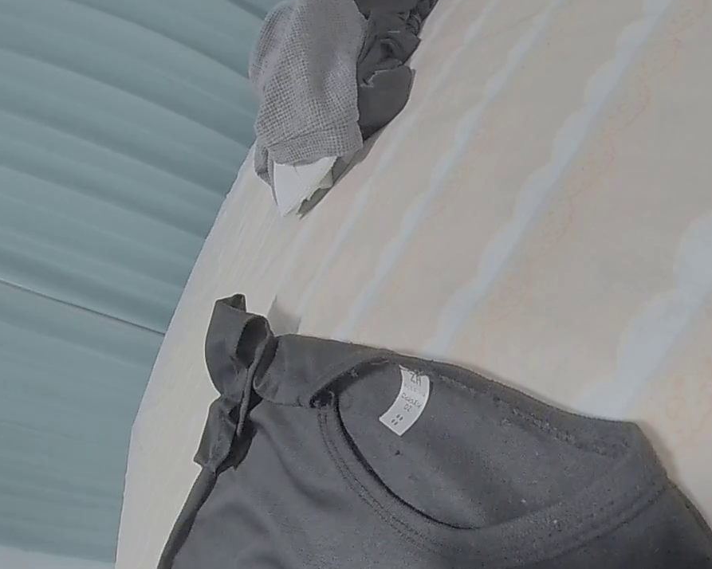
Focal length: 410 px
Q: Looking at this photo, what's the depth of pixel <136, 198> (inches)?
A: I'd estimate 57.5 in.
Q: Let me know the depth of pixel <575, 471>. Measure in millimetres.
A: 92 mm.
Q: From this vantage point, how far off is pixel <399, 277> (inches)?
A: 8.5 in from the camera.
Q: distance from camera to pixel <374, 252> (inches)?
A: The camera is 10.0 in from pixel <374, 252>.
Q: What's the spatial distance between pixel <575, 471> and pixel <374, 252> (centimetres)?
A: That's roughly 18.0 cm.
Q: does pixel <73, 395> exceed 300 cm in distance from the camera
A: no
